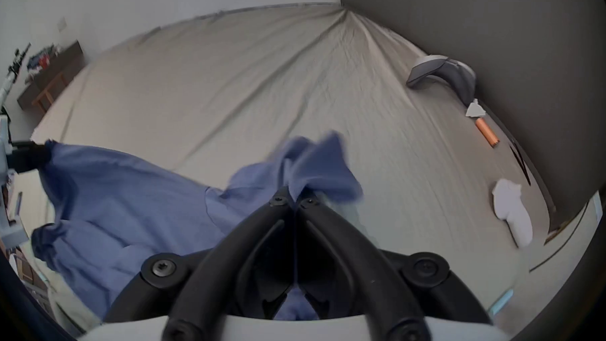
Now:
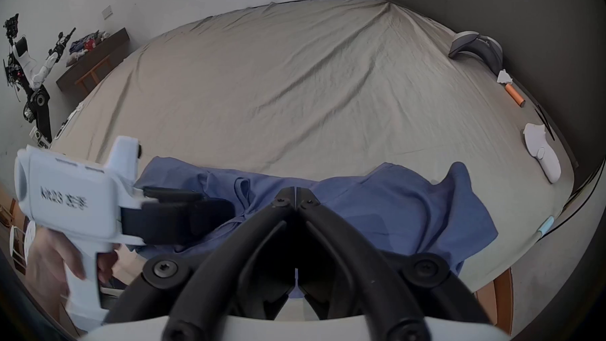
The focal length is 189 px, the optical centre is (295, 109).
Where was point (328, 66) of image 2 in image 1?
[249, 111]
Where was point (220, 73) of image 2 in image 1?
[141, 115]
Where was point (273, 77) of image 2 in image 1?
[186, 126]
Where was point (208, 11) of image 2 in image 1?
[156, 22]
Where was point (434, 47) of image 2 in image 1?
[389, 72]
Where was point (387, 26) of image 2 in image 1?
[336, 43]
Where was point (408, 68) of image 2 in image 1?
[349, 110]
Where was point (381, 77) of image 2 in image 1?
[310, 127]
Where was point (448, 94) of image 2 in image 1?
[398, 150]
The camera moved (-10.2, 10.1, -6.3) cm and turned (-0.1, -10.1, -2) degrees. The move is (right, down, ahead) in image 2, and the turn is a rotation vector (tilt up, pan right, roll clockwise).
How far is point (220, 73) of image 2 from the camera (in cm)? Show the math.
In image 1: (141, 115)
Lens distortion: too large to triangulate
Estimated depth ≈ 49.0 cm
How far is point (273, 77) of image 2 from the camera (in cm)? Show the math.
In image 1: (186, 126)
Lens distortion: too large to triangulate
Estimated depth ≈ 43.0 cm
